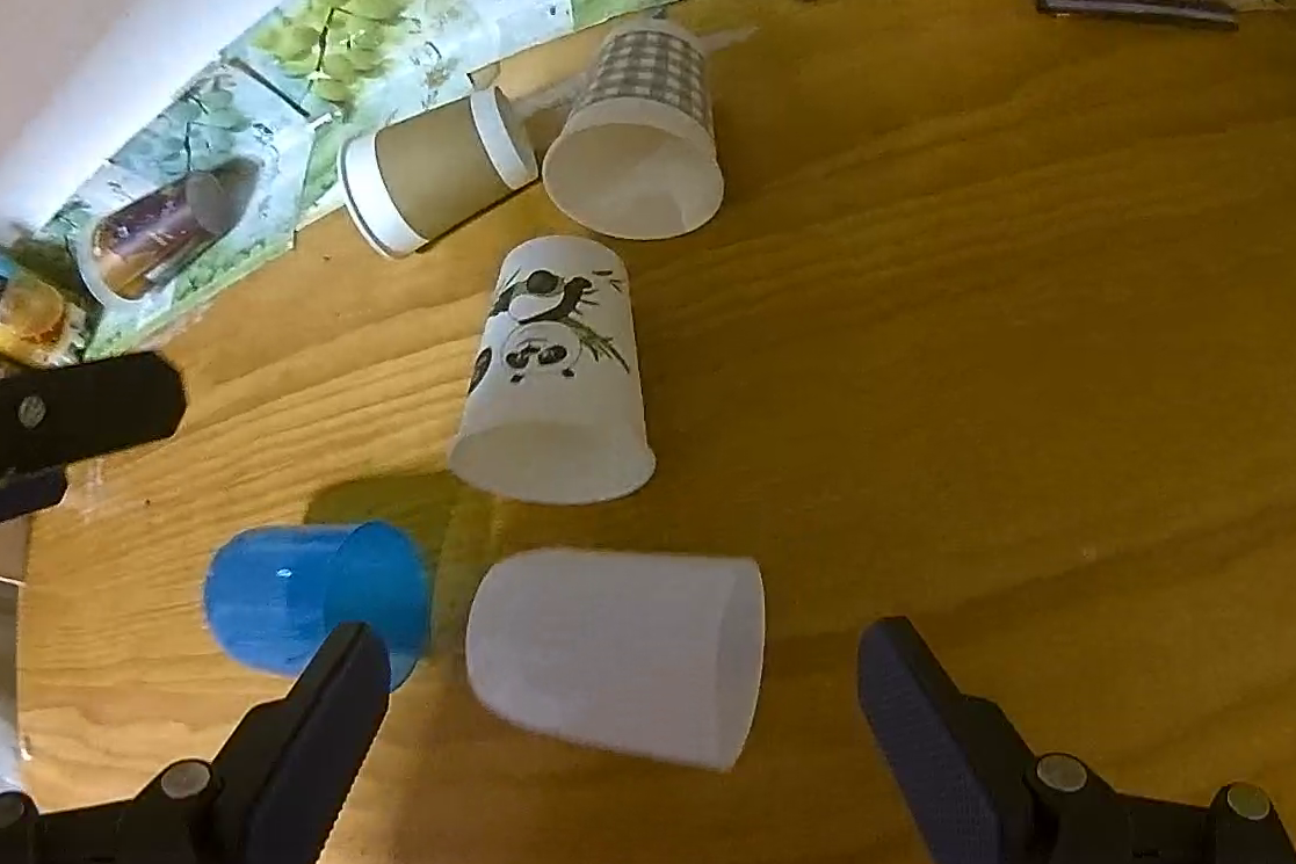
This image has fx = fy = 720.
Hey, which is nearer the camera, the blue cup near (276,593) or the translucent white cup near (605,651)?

The translucent white cup

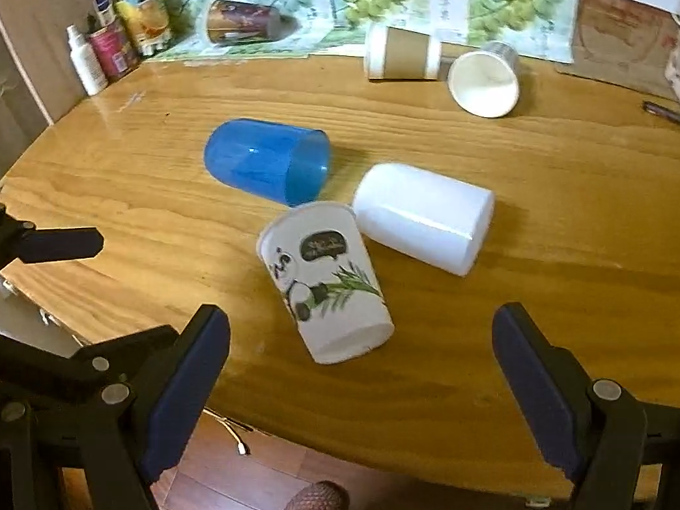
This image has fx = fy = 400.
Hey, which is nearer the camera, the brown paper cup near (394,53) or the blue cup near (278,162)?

The blue cup

